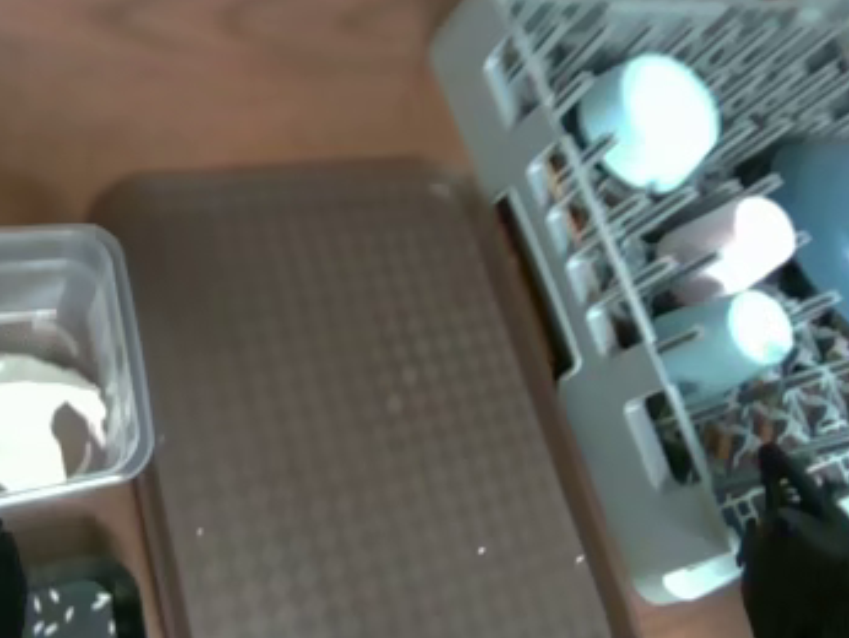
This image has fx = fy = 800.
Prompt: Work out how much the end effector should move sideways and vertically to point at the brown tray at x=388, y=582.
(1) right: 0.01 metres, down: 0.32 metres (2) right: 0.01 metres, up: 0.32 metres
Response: (1)

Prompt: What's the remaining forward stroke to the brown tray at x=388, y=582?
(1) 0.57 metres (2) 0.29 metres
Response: (2)

